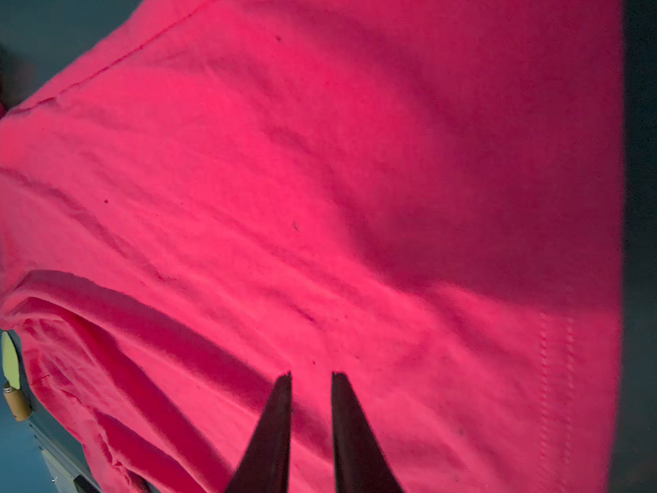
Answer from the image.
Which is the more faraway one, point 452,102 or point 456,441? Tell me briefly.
Point 456,441, by depth.
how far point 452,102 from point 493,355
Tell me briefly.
Somewhere around 7.8 centimetres.
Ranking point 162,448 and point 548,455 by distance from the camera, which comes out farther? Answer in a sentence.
It would be point 162,448.
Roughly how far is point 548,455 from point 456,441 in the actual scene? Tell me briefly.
Approximately 2.9 centimetres.
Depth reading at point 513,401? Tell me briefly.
10.3 centimetres, roughly.
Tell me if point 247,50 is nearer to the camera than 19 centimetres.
Yes.
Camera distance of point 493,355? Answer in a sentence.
Its depth is about 10.1 centimetres.
